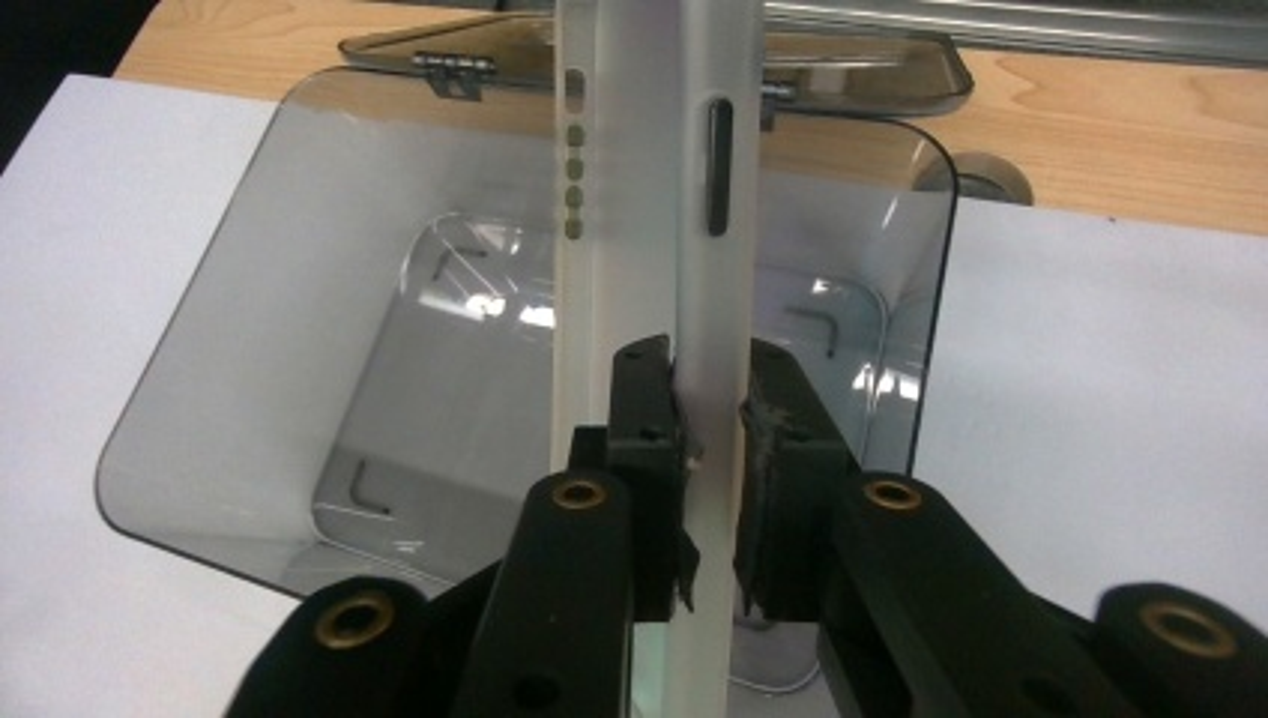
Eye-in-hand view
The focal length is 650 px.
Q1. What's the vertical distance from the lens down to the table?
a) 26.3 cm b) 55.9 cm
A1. a) 26.3 cm

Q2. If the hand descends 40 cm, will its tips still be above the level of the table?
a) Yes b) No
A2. b) No

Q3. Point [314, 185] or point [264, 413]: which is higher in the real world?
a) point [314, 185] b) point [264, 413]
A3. a) point [314, 185]

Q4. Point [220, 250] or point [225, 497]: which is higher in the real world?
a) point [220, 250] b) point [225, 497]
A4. a) point [220, 250]

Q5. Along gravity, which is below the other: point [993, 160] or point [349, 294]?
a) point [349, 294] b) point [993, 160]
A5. b) point [993, 160]

